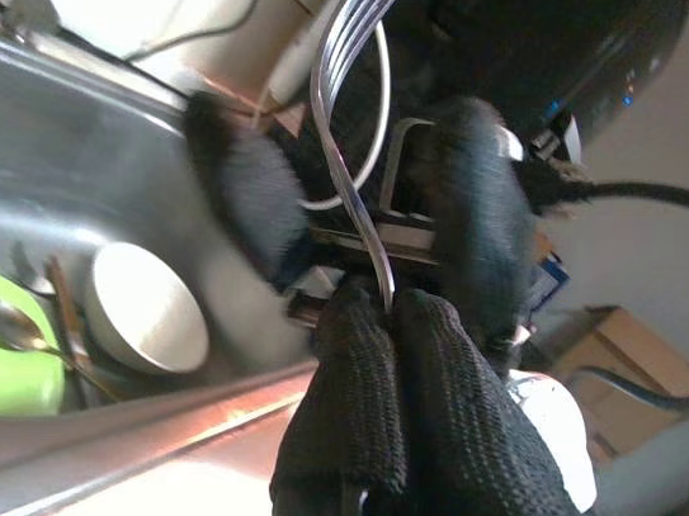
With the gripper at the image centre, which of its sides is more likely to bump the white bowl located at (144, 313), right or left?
left
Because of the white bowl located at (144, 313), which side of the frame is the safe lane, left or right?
right
